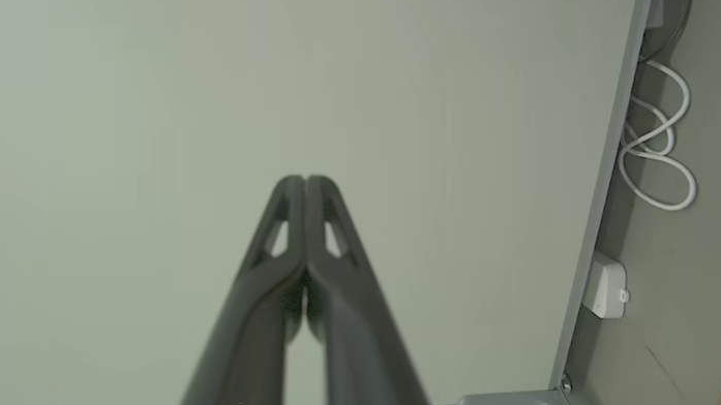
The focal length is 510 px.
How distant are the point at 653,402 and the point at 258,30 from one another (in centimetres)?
79.4

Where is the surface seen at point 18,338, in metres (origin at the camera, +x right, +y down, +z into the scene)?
(-0.572, 0.230, 0.804)

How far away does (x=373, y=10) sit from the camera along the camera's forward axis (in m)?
0.61

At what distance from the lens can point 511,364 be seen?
0.95m

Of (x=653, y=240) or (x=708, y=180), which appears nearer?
(x=708, y=180)

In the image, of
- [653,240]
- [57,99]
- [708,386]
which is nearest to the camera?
[57,99]

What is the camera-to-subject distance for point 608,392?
940 millimetres

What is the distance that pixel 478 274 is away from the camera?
2.742ft

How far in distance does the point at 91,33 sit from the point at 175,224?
0.29m

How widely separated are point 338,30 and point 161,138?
278 mm

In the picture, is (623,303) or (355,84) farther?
(623,303)

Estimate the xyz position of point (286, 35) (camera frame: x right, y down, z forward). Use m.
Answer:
(-0.093, -0.208, 0.613)

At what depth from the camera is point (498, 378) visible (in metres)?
0.96

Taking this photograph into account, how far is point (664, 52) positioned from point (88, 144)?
80.3cm

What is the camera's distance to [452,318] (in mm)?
878

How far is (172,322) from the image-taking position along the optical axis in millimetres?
821

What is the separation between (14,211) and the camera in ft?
2.26

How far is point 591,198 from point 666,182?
0.10 meters

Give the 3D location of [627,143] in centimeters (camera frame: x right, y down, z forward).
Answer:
(40.4, -9.2, 80.4)

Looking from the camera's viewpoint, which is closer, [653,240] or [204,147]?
[204,147]

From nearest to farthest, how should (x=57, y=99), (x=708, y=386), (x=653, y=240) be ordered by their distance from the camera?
(x=57, y=99), (x=708, y=386), (x=653, y=240)

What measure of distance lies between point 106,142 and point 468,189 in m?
0.51

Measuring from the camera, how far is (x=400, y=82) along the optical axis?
661mm
